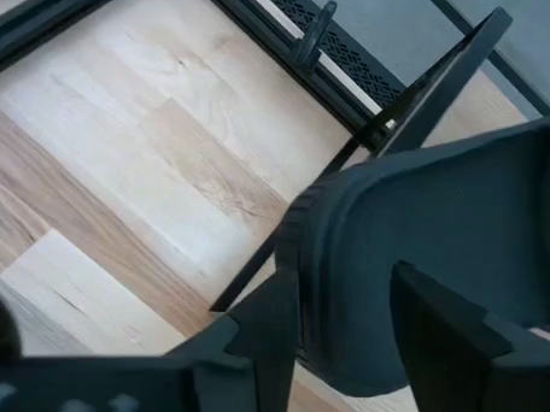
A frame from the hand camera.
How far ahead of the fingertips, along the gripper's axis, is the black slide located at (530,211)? 6 cm
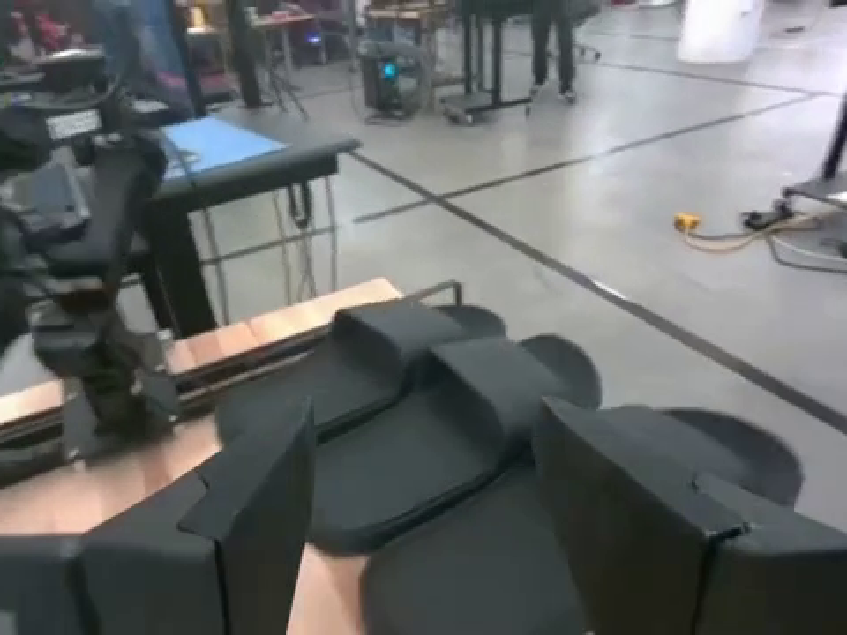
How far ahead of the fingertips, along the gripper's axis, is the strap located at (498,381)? 22 cm
